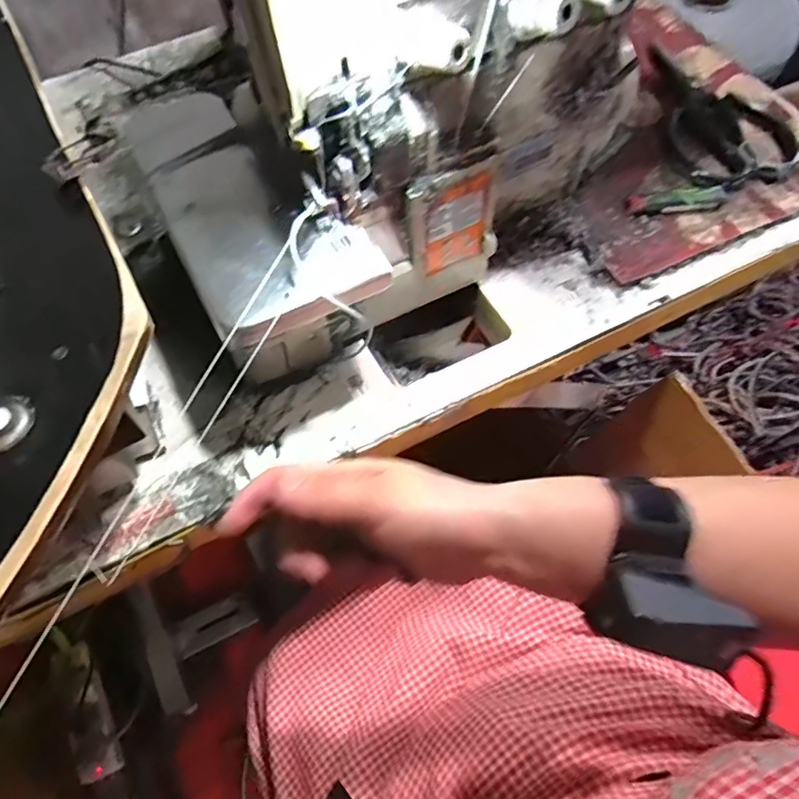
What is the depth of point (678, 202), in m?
0.466
